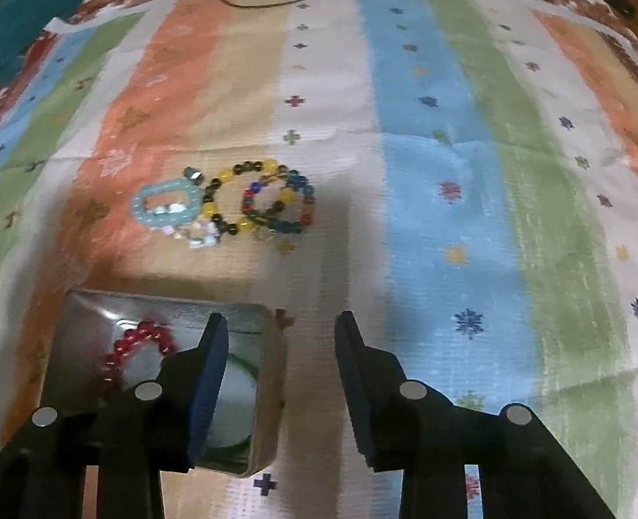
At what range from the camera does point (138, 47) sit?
0.421 metres

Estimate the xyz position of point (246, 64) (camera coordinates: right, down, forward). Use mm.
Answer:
(-84, -235, 380)

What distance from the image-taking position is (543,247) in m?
0.262

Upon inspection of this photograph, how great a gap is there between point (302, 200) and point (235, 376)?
14.8 cm

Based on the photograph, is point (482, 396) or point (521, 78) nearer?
point (482, 396)

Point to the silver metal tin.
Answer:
(268, 382)

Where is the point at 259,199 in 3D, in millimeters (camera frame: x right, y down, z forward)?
(-49, -50, 294)

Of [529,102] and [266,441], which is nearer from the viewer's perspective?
[266,441]

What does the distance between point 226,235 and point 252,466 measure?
17.9 centimetres

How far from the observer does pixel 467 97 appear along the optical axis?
0.339m

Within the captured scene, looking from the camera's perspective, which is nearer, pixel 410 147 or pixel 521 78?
pixel 410 147

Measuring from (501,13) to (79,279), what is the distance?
71.0 cm

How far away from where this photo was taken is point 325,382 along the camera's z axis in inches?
8.87

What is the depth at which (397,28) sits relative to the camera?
1.340 ft

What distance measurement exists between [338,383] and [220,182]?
0.641ft

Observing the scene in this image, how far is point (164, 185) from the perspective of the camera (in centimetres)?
30.4

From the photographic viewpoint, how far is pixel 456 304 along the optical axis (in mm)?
244

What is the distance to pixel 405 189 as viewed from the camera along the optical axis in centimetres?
28.6
